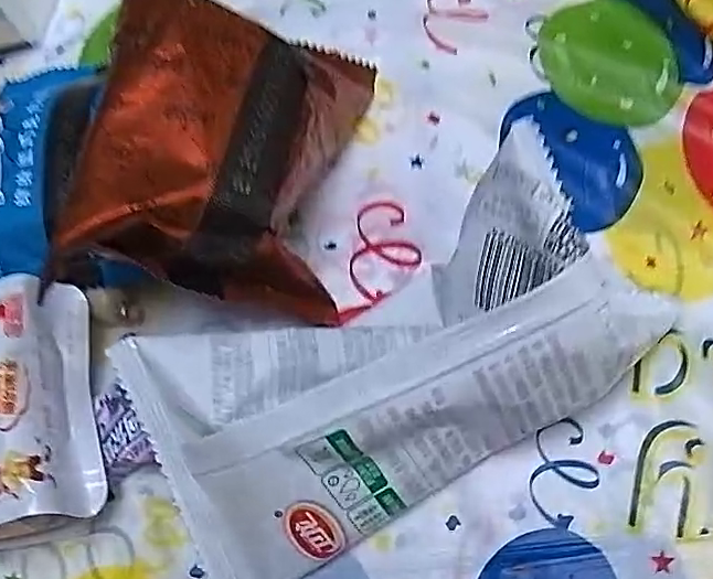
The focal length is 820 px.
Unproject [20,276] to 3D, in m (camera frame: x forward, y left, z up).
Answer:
(0.217, 0.092, 0.006)

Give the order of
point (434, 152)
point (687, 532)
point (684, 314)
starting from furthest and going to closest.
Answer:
point (434, 152) → point (684, 314) → point (687, 532)

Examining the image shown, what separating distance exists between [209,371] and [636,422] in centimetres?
10.6

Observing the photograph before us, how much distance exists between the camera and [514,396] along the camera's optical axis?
176 millimetres

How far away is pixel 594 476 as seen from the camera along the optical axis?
19.3cm

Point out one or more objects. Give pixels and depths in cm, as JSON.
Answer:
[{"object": "long white packet", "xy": [349, 422], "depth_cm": 17.7}, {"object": "copper-brown foil bag", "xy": [205, 136], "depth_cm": 19.1}]

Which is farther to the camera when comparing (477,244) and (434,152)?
(434,152)

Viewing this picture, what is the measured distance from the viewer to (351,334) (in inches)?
7.75

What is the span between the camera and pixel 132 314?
0.237m

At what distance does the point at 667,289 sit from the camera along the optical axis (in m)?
0.208

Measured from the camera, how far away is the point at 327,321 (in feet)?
0.737

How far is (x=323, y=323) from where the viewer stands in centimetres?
22.5

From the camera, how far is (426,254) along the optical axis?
22.6 centimetres

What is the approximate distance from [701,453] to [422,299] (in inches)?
3.21

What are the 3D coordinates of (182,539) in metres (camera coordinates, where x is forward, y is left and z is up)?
(0.206, 0.045, -0.065)

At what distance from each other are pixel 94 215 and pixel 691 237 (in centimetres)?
15.3

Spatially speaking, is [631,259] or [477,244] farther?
[631,259]

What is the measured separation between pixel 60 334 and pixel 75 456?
36mm
